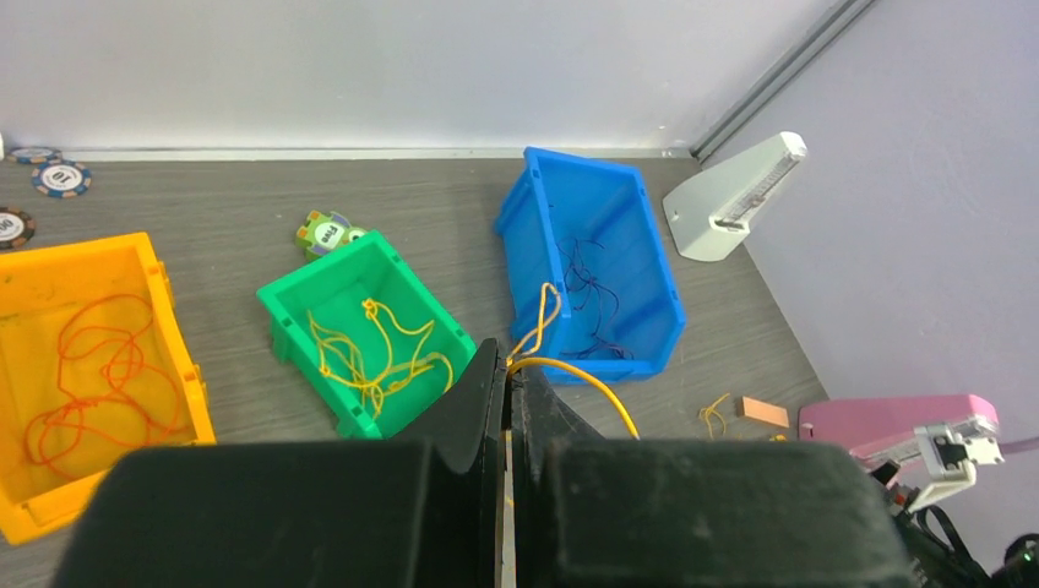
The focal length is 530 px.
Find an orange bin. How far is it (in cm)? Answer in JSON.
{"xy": [102, 388], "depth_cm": 40.3}
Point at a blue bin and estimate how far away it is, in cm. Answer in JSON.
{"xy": [575, 226], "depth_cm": 69.3}
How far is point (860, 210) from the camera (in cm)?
74.9
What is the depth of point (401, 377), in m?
0.506
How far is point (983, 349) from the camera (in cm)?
65.2
